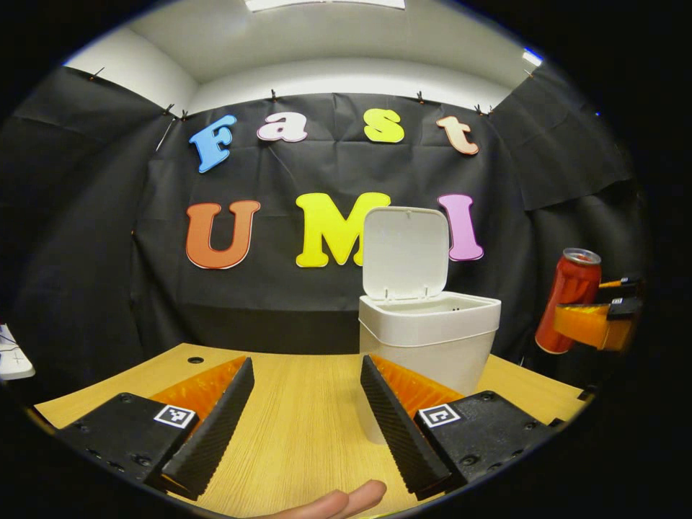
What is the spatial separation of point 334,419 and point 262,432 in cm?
13.6

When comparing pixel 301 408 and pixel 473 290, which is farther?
pixel 473 290

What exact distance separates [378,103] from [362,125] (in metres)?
0.232

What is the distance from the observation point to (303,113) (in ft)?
2.807

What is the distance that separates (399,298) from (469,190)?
70.3cm

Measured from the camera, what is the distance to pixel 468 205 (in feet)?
2.654

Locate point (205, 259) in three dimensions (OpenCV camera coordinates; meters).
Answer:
(-0.499, -0.005, 0.717)

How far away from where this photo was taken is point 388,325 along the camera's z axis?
24.6 cm

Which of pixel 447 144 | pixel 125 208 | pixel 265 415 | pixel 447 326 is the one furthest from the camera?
pixel 447 144

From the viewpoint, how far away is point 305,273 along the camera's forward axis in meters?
0.753

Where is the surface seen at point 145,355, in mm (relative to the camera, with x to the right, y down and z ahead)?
(-810, 458, 602)

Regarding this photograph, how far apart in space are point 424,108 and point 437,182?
54.8cm

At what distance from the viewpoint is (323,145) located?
830 mm

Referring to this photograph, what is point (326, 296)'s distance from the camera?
739 mm

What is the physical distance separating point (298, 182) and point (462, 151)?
753 mm

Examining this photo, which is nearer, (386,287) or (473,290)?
(386,287)

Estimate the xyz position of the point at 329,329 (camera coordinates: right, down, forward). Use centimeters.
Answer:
(-4.9, 25.9, 72.5)

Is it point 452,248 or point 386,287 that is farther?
point 452,248

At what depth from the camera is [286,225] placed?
2.570 feet

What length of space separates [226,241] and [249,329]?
0.366 m

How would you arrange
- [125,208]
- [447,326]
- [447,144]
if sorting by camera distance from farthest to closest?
[447,144], [125,208], [447,326]

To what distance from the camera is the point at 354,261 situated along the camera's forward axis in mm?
779

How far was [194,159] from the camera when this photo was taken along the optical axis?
749mm
